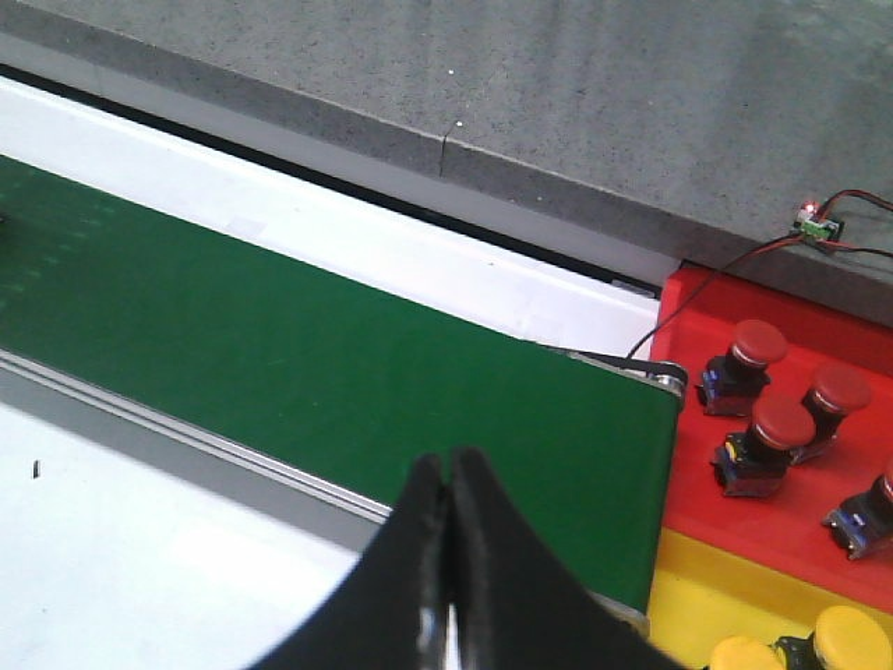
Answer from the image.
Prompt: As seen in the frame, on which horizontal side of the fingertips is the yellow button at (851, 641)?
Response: right

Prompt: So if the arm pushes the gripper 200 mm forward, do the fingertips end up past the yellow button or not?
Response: yes

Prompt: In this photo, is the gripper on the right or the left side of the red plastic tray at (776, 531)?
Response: left

